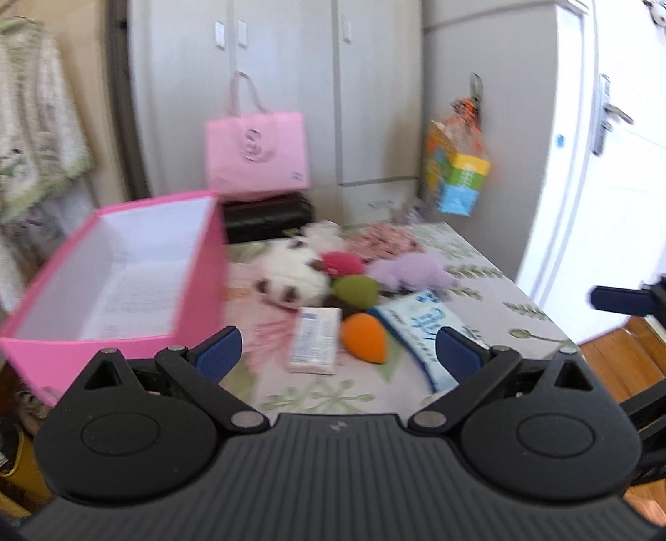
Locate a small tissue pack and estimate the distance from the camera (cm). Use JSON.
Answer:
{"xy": [314, 346], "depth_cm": 28.4}

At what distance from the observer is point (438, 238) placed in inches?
20.18

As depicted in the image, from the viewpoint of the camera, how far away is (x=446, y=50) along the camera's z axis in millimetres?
875

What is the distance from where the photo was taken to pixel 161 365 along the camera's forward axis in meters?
0.078

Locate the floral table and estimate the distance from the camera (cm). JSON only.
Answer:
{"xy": [479, 291], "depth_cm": 38.3}

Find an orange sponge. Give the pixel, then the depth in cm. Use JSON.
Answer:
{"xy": [366, 338], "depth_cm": 28.9}

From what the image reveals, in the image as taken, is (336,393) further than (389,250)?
No

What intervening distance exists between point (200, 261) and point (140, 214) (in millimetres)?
211

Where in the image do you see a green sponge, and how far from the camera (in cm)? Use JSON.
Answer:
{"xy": [356, 290], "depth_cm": 34.9}

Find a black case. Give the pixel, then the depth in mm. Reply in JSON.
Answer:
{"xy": [267, 214], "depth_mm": 922}

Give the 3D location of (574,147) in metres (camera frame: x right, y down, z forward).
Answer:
(0.578, -0.264, 0.554)

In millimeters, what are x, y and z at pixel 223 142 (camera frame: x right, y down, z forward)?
(-348, -354, 877)

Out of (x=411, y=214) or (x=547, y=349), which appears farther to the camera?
(x=411, y=214)

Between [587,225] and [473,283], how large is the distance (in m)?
0.620

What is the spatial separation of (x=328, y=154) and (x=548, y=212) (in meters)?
0.765

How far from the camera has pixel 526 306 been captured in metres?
0.353

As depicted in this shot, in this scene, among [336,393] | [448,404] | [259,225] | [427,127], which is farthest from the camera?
[427,127]

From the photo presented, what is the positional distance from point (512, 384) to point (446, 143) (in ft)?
2.917

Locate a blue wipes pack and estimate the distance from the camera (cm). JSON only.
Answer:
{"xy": [421, 329], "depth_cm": 30.6}

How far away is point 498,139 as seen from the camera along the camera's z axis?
0.735 m

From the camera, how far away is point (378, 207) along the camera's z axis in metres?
1.273

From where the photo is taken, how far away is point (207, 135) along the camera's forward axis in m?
0.865

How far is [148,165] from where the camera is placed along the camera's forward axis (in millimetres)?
902
